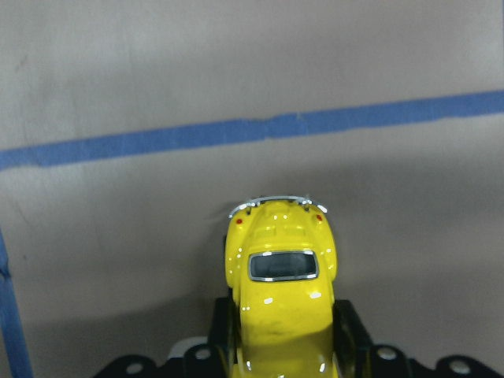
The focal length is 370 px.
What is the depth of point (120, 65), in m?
0.166
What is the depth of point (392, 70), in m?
0.168
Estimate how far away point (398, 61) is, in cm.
16.8
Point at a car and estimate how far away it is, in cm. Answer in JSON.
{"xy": [280, 261], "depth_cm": 15.0}
